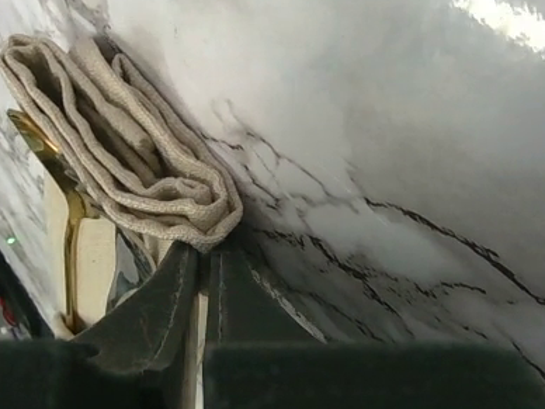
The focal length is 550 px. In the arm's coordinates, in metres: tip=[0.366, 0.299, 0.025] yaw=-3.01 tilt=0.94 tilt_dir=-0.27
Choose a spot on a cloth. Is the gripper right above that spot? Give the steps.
Cloth: pixel (141, 163)
Going straight down, the gripper lands at: (229, 235)
Offset right in the image ≈ -0.021 m
Offset up in the image ≈ 0.020 m
Image right, in the arm's axes = (cos(yaw), sin(yaw)) = (cos(-3.01), sin(-3.01)) = (-0.991, -0.131)
Image up, in the arm's axes = (-sin(yaw), cos(yaw)) = (0.131, -0.991)
Move = offset right × image right + offset up × image up = -0.021 × (-0.991, -0.131) + 0.020 × (0.131, -0.991) = (0.023, -0.017) m
Goal = tip + move = (0.366, 0.299) + (0.023, -0.017) = (0.389, 0.282) m
Length of the move = √(0.023² + (-0.017)²) = 0.029 m
Lined up (within 0.02 m)? 0.029 ≥ 0.02, so no
